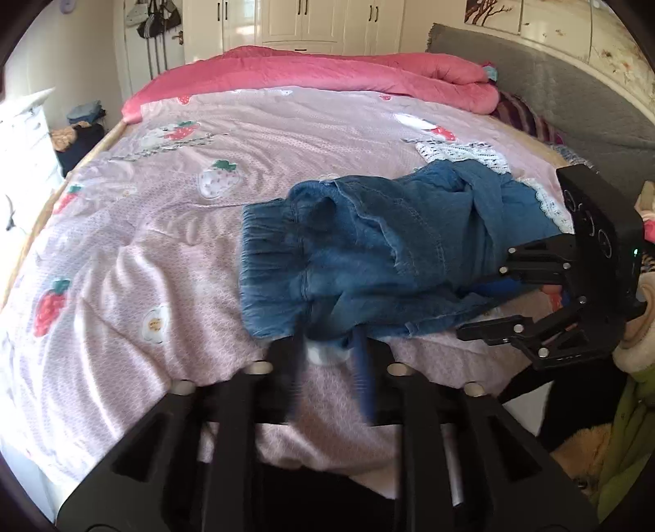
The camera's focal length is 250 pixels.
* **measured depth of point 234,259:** 8.1in
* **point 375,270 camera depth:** 6.5in
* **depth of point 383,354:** 3.6in
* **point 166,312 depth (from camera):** 6.4in
